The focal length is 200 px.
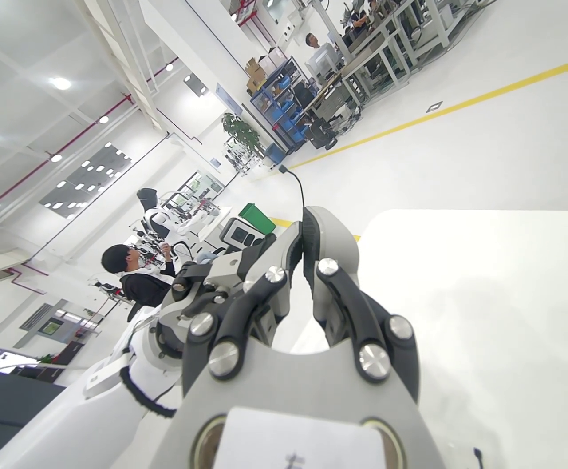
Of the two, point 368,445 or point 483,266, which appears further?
point 483,266

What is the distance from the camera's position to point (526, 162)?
1.044 metres

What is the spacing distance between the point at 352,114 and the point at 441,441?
13.028 ft

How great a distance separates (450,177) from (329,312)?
159.9 centimetres

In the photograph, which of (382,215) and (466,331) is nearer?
(466,331)

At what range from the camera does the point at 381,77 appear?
11.283 feet

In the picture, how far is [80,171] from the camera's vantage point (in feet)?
16.262

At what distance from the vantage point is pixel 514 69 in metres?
1.552

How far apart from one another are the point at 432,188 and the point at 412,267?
1257mm

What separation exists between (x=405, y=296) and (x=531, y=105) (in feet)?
5.861

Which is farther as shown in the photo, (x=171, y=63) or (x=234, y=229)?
(x=171, y=63)

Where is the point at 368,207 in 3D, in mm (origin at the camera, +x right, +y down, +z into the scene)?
(566, -99, 1668)

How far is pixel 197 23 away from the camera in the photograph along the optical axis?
364.2 centimetres

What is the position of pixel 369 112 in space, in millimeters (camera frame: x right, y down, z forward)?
(1111, -1743, 3201)

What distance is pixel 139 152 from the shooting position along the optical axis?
551.6 centimetres

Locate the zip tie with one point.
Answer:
(303, 192)

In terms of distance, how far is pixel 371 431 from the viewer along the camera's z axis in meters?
0.042

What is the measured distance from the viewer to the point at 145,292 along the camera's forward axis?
1.672 meters
